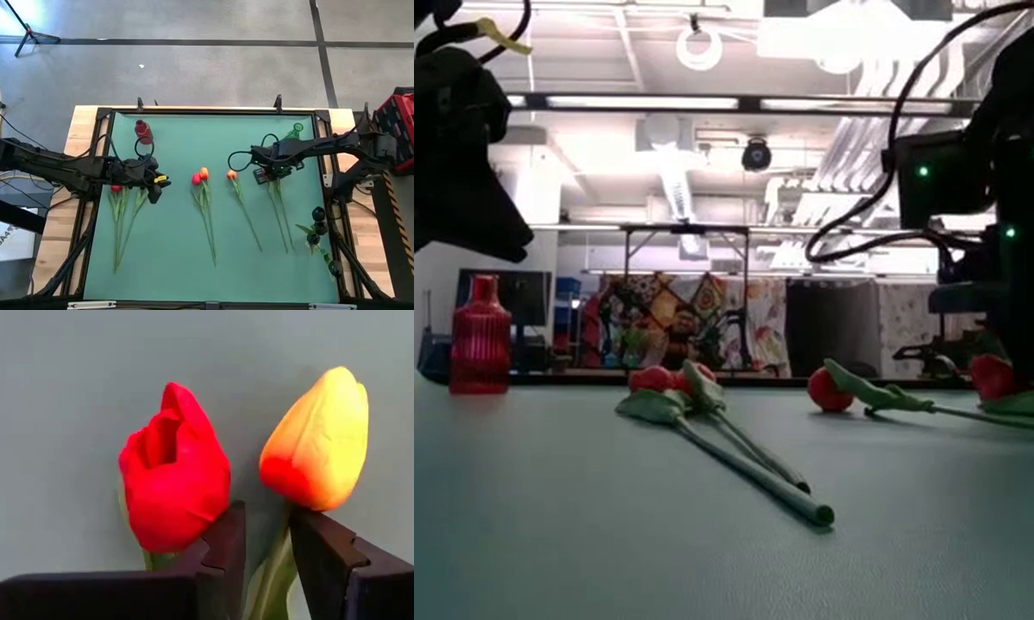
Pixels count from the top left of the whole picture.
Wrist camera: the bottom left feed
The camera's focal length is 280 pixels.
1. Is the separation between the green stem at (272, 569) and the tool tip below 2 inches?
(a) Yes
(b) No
(a) Yes
